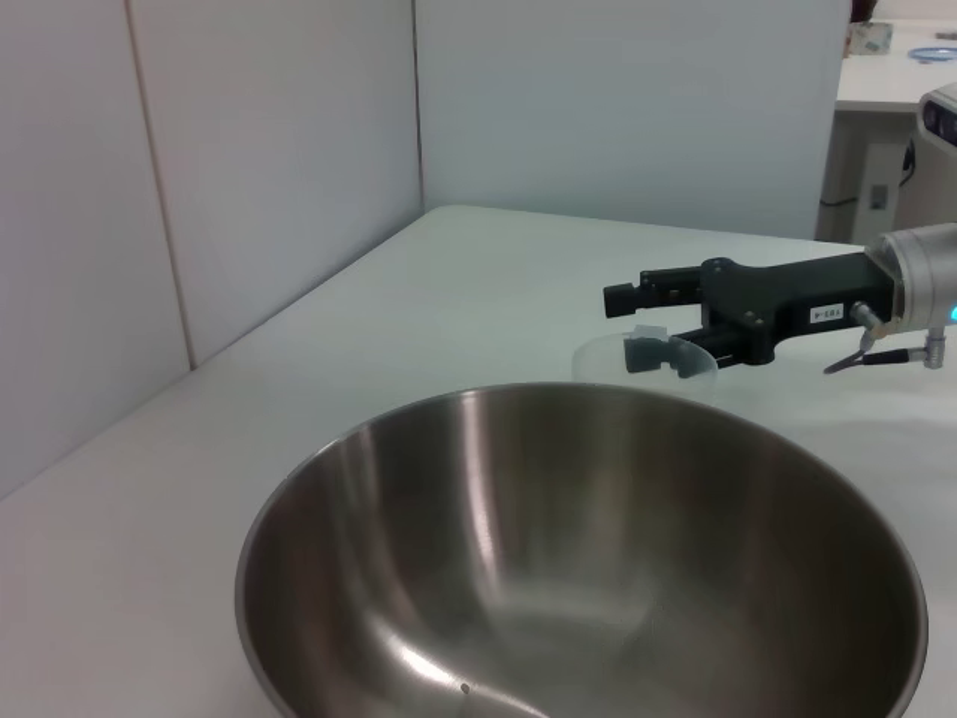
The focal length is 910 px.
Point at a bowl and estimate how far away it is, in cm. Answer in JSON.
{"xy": [583, 555], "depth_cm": 40.5}
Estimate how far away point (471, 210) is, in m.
0.919
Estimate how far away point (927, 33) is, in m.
2.087
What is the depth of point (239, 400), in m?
0.583
